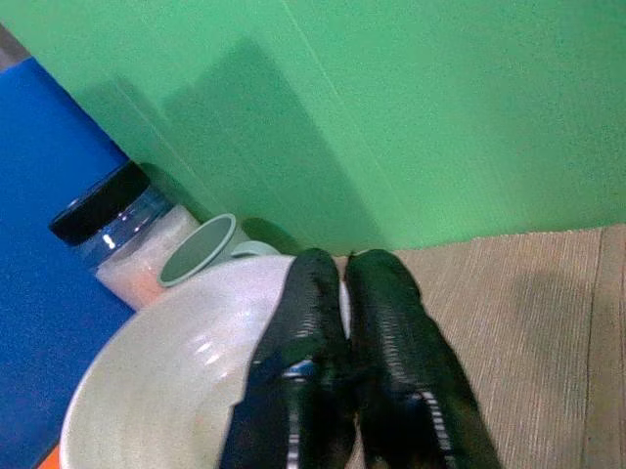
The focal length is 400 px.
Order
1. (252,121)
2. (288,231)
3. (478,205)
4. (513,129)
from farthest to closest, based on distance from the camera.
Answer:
(288,231) → (252,121) → (478,205) → (513,129)

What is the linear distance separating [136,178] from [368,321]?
0.341 metres

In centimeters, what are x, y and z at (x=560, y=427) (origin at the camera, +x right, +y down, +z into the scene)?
(10.4, 8.3, 16.6)

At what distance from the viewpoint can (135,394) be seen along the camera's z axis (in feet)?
0.801

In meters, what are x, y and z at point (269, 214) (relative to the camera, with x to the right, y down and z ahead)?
(-0.039, -0.014, 0.350)

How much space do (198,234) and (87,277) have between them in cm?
14.6

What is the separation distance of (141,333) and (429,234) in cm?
20.2

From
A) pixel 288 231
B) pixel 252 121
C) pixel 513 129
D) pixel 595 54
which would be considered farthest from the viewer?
pixel 288 231

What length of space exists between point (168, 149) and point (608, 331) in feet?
1.112

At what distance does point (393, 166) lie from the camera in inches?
9.72

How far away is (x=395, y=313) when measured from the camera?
0.069 metres

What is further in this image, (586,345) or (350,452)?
(586,345)

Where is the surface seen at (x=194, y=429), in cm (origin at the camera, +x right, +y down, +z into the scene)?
(-7.6, 12.7, 25.0)

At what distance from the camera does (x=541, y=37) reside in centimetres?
16.2

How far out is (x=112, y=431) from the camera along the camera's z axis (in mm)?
225

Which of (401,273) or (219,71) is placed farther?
(219,71)

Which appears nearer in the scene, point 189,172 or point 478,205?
point 478,205

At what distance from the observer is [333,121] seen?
0.245 metres

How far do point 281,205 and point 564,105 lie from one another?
0.696 feet

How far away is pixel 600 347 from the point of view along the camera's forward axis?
180mm

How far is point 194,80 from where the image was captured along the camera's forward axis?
277 mm

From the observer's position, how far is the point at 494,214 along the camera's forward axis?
9.23 inches

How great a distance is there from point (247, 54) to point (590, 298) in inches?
9.12
